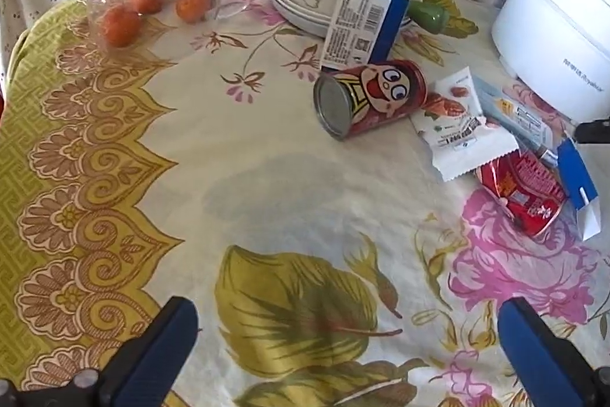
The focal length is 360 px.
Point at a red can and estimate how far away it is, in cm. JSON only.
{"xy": [357, 100], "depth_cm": 25.5}
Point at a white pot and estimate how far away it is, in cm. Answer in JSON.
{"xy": [571, 31], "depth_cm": 30.8}
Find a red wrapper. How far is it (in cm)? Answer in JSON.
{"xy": [519, 178], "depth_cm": 27.7}
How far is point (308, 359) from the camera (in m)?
0.199
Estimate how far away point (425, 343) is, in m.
0.225
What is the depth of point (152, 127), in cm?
24.9
